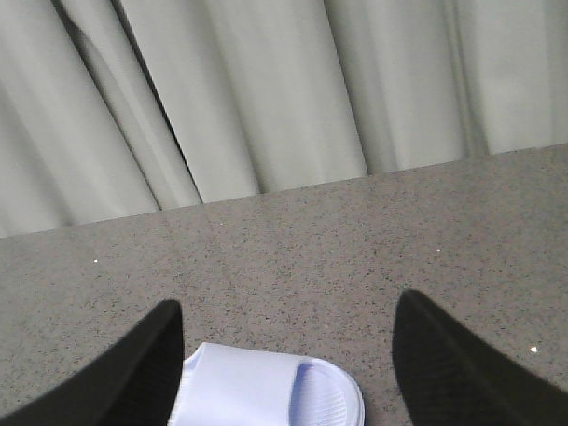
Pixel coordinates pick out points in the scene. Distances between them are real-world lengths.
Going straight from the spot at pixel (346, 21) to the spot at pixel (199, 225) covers 342 mm.
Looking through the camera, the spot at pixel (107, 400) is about 72 mm away.
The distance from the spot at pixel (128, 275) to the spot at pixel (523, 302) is 454 mm.
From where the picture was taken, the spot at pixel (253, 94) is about 658 mm away.
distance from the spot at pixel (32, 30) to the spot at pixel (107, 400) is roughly 680 mm
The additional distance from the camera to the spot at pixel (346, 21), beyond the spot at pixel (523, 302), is 188 mm.
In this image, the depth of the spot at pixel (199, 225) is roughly 665 mm.
